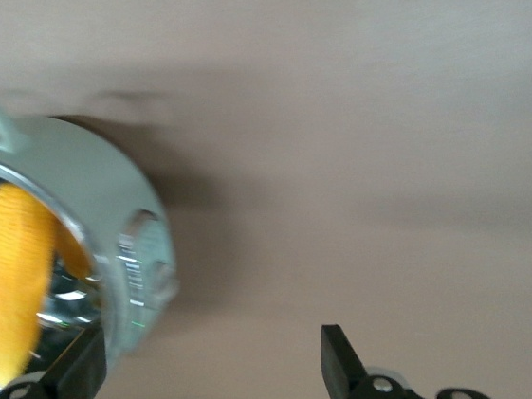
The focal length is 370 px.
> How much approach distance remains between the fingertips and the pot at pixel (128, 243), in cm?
12.6 centimeters.
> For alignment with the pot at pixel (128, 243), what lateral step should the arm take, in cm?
Left: 7.5 centimeters.
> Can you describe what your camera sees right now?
A pale, rounded container with a shiny interior sits at the left edge, partly out of view, with something yellow and textured inside it. The rest of the view is mostly a plain beige surface with soft shadows. Parts of your gripper show along the bottom.
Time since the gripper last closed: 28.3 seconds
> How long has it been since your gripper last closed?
It has been 28.3 seconds since my gripper last closed.
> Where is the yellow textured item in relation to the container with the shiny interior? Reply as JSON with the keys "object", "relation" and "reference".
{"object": "yellow textured item", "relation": "in", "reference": "container with the shiny interior"}
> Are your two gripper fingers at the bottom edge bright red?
No, the gripper fingers are black.
